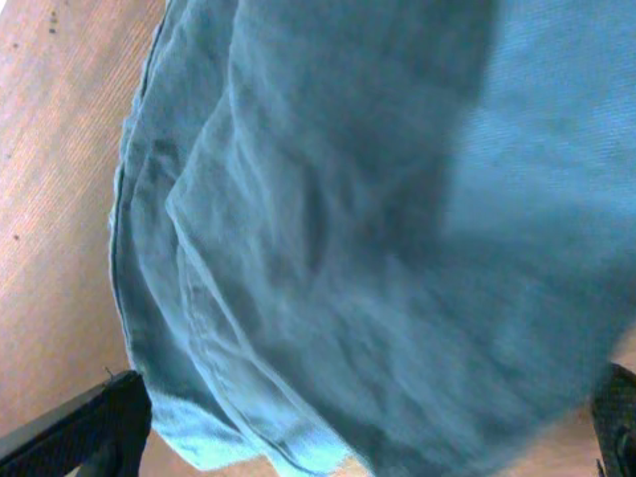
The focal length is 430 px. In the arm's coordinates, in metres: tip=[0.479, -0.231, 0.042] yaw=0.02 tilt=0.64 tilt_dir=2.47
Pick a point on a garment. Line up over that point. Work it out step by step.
Garment: pixel (414, 166)
Spot straight below the gripper: (359, 389)
Gap right in the image ≈ 0.015 m
Gap up in the image ≈ 0.049 m
Image right, in the arm's axes = (cos(yaw), sin(yaw)) = (cos(0.02), sin(0.02)) = (1.000, 0.020)
Image up, in the arm's axes = (-sin(yaw), cos(yaw)) = (-0.020, 1.000)
Move = gap right × image right + gap up × image up = 0.015 × (1.000, 0.020) + 0.049 × (-0.020, 1.000) = (0.014, 0.049) m
Goal = tip + move = (0.479, -0.231) + (0.014, 0.049) = (0.493, -0.182) m
Length of the move = √(0.014² + 0.049²) = 0.051 m
Lined up to begin with (within 0.02 m)? 0.051 ≥ 0.02, so no
